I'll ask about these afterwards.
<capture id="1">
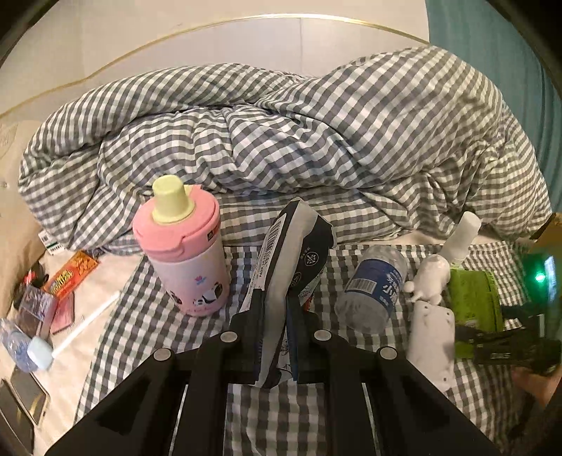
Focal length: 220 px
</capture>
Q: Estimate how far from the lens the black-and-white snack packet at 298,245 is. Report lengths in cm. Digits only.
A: 12.4
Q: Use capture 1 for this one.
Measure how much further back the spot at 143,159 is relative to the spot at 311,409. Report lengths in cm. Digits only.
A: 10.8
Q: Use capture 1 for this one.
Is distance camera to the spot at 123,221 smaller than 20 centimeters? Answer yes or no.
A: No.
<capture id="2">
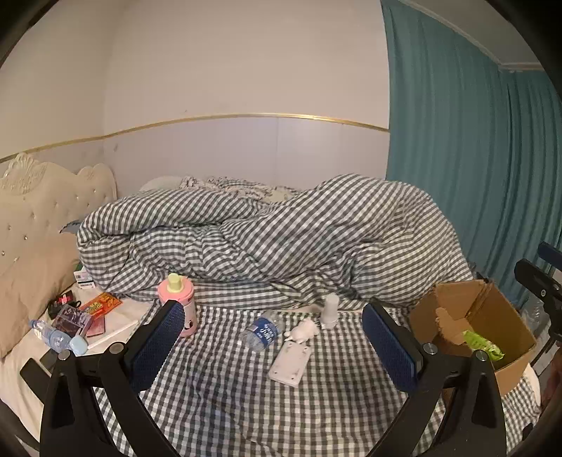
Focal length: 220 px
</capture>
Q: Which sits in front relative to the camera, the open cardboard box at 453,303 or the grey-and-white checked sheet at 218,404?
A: grey-and-white checked sheet
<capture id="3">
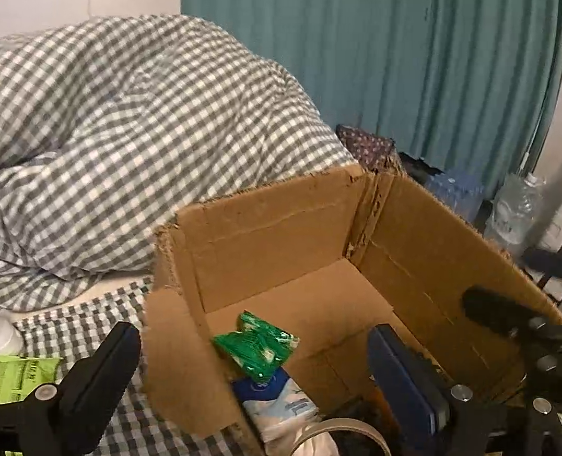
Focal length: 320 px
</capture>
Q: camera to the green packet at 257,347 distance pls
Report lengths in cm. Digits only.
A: 29.6
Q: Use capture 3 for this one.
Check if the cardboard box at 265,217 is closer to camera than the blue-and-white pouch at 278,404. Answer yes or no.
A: No.
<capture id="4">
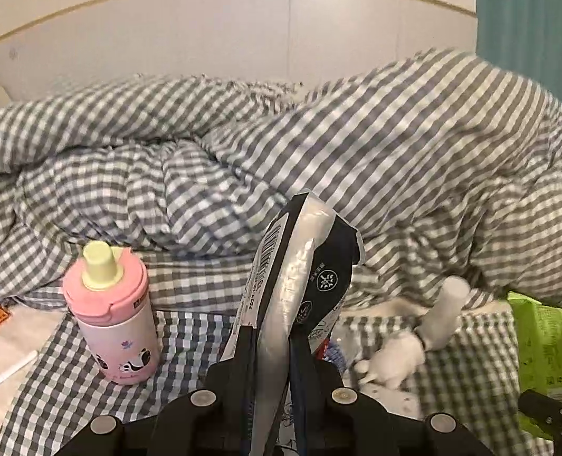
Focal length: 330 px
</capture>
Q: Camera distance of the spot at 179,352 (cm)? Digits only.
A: 35.0
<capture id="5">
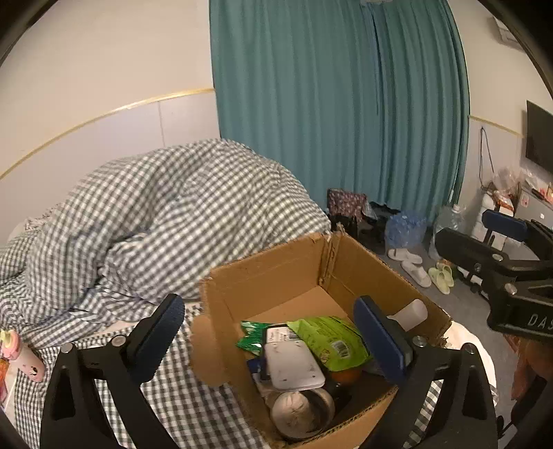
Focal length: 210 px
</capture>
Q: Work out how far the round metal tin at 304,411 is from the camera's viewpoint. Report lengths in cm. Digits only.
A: 22.3
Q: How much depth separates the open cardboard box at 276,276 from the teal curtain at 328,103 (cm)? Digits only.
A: 104.6
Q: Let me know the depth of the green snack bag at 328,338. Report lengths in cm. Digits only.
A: 26.6
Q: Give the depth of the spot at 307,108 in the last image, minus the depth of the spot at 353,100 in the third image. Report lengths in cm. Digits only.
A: -41.1
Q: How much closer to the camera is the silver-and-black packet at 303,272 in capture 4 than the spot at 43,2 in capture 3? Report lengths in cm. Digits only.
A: 52.4
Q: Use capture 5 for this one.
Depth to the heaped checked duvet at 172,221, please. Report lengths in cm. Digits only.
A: 40.2
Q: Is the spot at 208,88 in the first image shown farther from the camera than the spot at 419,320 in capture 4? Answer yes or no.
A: No.
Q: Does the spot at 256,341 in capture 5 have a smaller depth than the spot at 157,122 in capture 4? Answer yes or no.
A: Yes.
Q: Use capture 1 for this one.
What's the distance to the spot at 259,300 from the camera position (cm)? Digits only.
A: 10.5
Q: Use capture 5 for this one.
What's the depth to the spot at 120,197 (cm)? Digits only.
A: 34.1
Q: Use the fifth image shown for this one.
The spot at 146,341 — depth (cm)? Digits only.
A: 7.1
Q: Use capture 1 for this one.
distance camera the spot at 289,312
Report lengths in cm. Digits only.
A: 9.8
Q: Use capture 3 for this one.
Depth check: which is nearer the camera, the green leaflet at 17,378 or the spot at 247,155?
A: green leaflet at 17,378
